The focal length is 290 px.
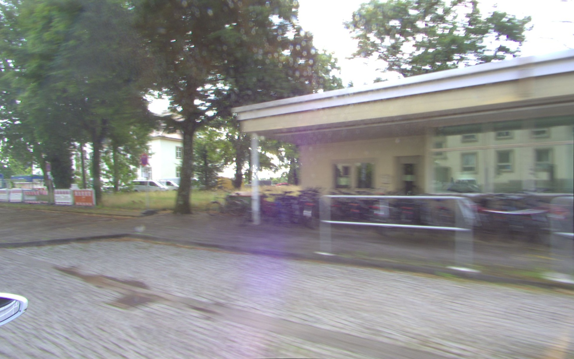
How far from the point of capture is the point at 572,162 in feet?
28.7

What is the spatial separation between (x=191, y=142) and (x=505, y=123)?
1187cm

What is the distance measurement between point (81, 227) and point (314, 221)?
25.8ft

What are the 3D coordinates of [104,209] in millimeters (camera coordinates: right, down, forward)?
(-10241, 1321, 16450)

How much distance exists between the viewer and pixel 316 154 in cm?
1294

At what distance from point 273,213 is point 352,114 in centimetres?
393

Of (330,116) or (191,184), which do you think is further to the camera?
(191,184)

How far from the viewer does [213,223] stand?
34.0ft

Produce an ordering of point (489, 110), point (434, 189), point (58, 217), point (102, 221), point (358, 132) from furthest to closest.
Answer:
point (58, 217), point (102, 221), point (358, 132), point (434, 189), point (489, 110)

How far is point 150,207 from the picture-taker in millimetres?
15919

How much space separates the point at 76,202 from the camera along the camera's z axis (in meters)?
19.3

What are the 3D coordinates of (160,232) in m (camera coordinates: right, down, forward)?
(-3.81, 1.37, 8.80)

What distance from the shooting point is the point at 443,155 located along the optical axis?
875cm

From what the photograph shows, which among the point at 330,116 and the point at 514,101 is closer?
the point at 514,101

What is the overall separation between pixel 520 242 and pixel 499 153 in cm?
651

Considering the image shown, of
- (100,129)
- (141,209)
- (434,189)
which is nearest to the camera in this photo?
(434,189)

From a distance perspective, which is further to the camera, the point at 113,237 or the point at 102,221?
the point at 102,221

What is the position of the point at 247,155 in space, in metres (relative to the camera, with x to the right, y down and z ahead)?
(-5.46, -3.87, 40.16)

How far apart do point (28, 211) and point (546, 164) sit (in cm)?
2522

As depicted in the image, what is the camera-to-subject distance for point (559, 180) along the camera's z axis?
971 cm

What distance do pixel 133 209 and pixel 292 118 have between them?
11717 millimetres

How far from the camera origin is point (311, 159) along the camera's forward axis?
13079 mm

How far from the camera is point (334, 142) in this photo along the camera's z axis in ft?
41.0
